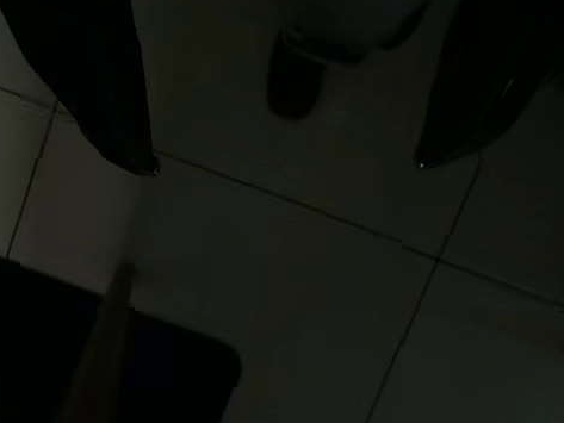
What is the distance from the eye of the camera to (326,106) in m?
0.678

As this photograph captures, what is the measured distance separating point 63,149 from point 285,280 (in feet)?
1.256

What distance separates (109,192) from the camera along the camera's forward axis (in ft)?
2.251

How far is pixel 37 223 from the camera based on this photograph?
2.257 ft

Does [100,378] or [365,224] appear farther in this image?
[365,224]

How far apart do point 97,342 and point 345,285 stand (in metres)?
0.375

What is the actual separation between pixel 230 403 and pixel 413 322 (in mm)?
315

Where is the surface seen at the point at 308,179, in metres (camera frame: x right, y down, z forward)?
(0.038, -0.046, 0.693)

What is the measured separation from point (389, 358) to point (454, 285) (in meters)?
0.150

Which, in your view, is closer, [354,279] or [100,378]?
[100,378]

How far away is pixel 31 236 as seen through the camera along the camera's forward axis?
690 millimetres

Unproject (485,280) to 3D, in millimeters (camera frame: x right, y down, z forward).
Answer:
(304, 104, 719)

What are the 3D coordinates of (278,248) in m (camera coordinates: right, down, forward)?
(-0.006, 0.056, 0.708)

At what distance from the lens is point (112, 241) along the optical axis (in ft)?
2.293

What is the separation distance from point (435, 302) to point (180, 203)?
411mm

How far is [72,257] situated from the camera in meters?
0.697

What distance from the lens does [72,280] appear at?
701mm

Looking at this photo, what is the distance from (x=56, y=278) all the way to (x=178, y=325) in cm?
20.1

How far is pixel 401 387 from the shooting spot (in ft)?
2.449

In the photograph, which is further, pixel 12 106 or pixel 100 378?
pixel 12 106

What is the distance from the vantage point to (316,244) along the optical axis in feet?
2.324
